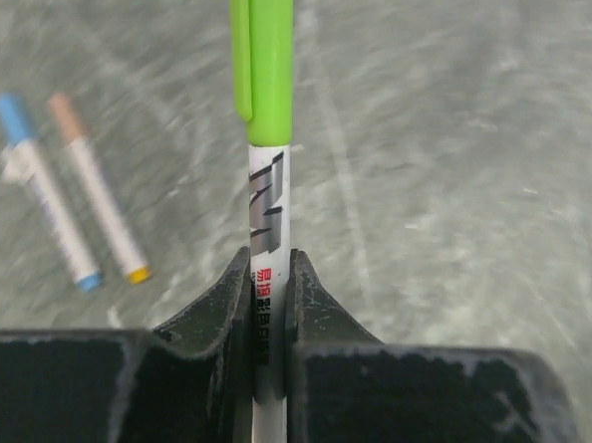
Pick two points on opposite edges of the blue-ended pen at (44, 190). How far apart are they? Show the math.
Physical span ≈ 12.5 cm
Edge pixels: (0, 95), (90, 289)
Span in the image = √((90 - 0)² + (289 - 95)²) = 214 px
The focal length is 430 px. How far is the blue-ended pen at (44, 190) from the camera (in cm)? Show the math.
Depth = focal length × physical span / span in the image = 430 × 12.5 / 214 = 25.1 cm
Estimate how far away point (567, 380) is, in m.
0.357
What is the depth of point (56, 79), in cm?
26.7
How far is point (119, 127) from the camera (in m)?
0.274
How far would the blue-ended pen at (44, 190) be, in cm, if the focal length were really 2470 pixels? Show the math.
Depth = focal length × physical span / span in the image = 2470 × 12.5 / 214 = 144.3 cm
